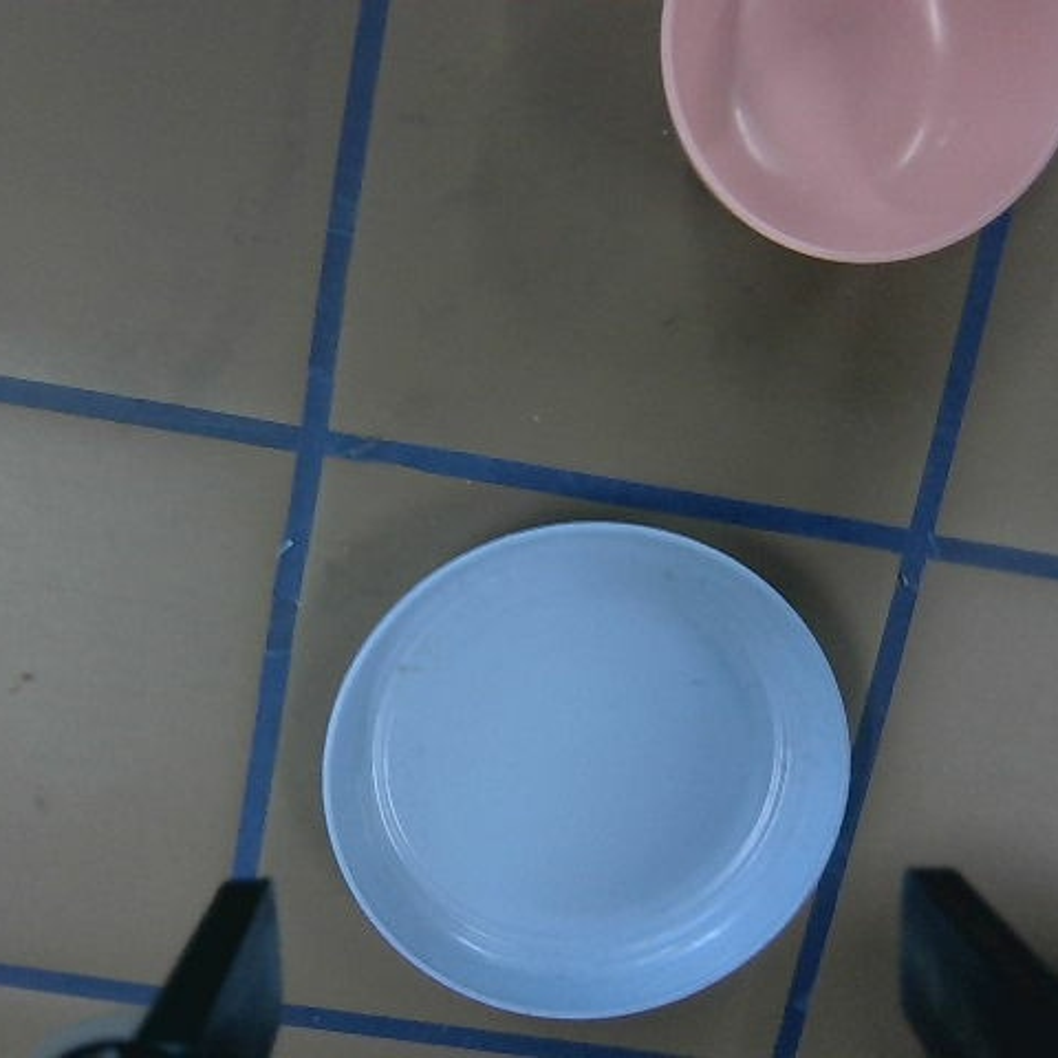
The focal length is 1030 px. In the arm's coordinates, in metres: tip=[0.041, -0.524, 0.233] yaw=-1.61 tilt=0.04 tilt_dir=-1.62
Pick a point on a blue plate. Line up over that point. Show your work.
Blue plate: at (585, 768)
Going straight down, the gripper lands at: (513, 609)
Error right in the picture ~ 0.028 m
Error up in the picture ~ -0.067 m
Picture right, in the arm's axes = (cos(yaw), sin(yaw)) = (cos(-1.61), sin(-1.61)) = (-0.039, -0.999)
Picture up, in the arm's axes = (-sin(yaw), cos(yaw)) = (0.999, -0.039)
Move = error right * picture right + error up * picture up = 0.028 * (-0.039, -0.999) + (-0.067) * (0.999, -0.039) = (-0.068, -0.025) m
Target = tip + move = (0.041, -0.524) + (-0.068, -0.025) = (-0.027, -0.549) m
Distance to move = sqrt((-0.068)**2 + (-0.025)**2) = 0.072 m
Already lined up (within 0.02 m)? 0.072 >= 0.02, so no
